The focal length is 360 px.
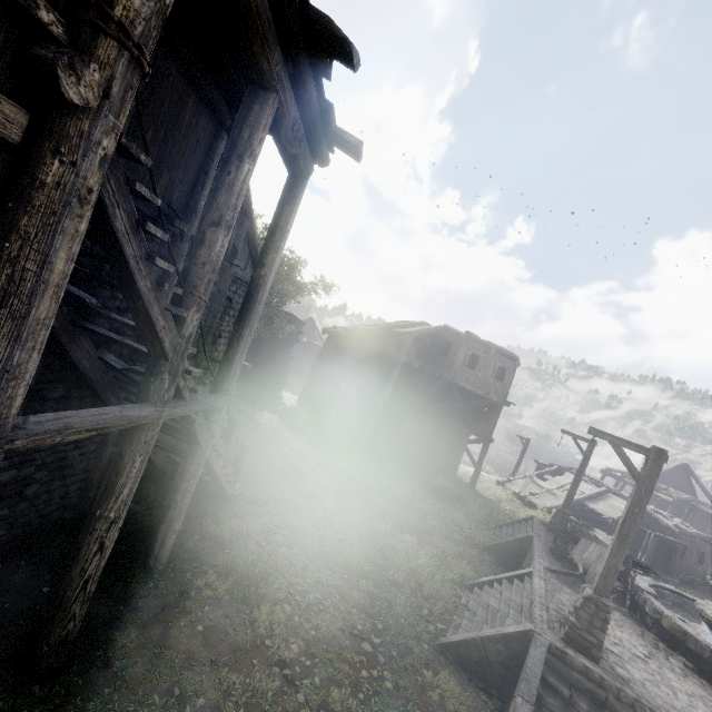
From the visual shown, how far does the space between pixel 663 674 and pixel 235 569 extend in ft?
33.5

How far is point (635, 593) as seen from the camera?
1130 cm

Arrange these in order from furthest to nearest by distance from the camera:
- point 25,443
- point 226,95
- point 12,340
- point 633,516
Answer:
point 633,516
point 226,95
point 25,443
point 12,340

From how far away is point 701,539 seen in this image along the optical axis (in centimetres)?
2428

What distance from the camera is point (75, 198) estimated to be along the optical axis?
2742mm

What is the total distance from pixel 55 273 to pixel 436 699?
30.1 feet

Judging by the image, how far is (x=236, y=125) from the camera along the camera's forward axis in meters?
4.93

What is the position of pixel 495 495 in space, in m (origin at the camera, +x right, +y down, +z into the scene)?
(10.44, 10.44, 26.62)

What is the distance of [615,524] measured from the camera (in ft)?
79.6

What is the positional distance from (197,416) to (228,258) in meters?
4.33

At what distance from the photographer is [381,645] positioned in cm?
775

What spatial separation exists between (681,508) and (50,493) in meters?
46.3

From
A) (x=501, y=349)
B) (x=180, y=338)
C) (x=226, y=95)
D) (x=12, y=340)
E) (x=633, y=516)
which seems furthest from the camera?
(x=501, y=349)

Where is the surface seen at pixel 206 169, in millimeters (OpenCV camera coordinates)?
(-3161, -3936, 7520)

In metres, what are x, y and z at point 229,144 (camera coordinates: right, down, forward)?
(-1.75, -2.93, 4.93)

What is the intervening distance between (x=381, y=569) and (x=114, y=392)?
8728 millimetres

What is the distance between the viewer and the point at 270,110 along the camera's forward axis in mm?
4996

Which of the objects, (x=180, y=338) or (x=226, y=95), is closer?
(x=180, y=338)

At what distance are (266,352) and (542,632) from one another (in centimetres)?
2575

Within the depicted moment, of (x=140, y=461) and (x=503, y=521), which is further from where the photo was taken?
(x=503, y=521)

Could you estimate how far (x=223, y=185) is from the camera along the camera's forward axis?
4.88 metres

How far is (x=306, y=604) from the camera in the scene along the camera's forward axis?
803cm
